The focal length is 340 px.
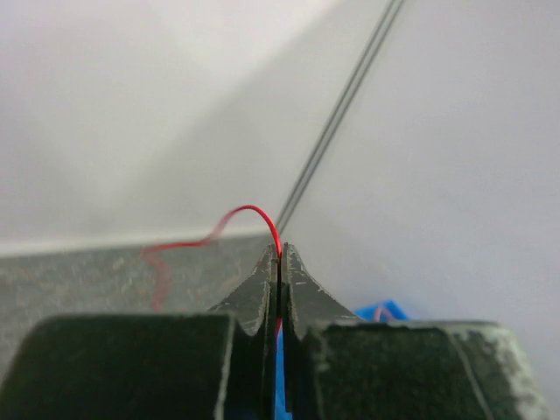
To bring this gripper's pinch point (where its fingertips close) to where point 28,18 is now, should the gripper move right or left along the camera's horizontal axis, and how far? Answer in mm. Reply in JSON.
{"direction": "left", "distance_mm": 366}

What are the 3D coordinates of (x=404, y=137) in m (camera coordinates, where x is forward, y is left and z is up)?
(0.842, -0.293, 0.180)

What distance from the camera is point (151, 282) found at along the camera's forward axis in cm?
73.6

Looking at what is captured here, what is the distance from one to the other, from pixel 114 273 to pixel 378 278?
629 millimetres

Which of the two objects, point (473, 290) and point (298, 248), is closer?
point (473, 290)

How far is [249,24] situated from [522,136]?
0.585 metres

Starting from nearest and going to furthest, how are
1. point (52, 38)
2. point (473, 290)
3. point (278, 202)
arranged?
point (52, 38) → point (473, 290) → point (278, 202)

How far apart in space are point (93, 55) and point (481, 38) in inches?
29.87

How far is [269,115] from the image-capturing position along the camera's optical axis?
33.44 inches

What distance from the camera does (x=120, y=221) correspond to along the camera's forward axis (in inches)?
30.59

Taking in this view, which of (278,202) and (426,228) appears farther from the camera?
(278,202)

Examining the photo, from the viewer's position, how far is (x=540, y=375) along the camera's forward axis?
2.129ft

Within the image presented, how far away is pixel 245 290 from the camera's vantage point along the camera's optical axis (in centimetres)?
9.7

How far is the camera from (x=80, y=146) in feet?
2.070

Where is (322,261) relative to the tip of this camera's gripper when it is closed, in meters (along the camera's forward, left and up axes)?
(0.879, -0.113, -0.131)

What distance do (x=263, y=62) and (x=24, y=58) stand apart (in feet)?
1.411

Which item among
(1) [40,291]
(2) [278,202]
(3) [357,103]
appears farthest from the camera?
(2) [278,202]

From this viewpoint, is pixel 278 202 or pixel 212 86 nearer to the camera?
pixel 212 86

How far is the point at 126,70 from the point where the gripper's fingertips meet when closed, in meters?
0.595

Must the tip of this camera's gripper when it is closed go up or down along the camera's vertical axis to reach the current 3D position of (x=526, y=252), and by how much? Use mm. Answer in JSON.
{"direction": "down", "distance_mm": 62}

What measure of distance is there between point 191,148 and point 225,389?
78.5 centimetres

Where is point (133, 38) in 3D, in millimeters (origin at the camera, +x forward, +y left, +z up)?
(578, 258, 292)

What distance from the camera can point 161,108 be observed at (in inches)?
26.72

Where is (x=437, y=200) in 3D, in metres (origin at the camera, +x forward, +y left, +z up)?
(0.786, -0.351, 0.023)

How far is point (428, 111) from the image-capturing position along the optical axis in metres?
0.801

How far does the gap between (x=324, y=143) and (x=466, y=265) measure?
498 mm

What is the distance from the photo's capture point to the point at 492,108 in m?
0.707
